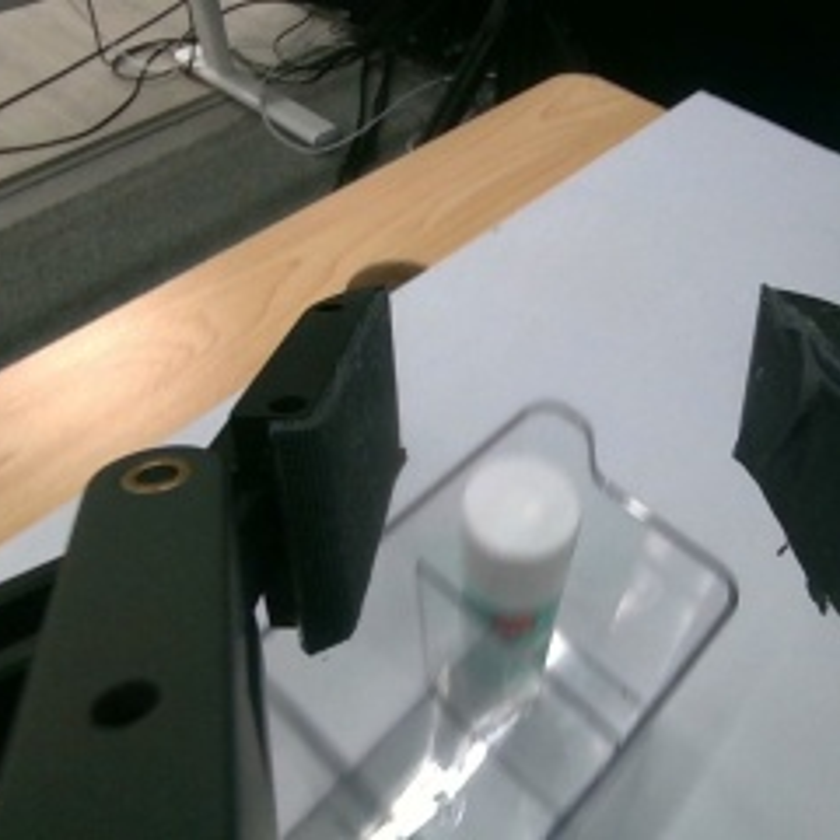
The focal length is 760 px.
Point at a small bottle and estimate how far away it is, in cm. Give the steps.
Position in the image: (509, 586)
Edges: (463, 574), (565, 574)
Apparent size = 565 − 463 = 102 px
Real size ≈ 2.2 cm
Distance = focal length × real size ÷ apparent size = 760 × 2.2 ÷ 102 = 16.4 cm
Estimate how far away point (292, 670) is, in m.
0.231
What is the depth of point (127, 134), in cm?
151.4
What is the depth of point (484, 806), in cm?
21.3
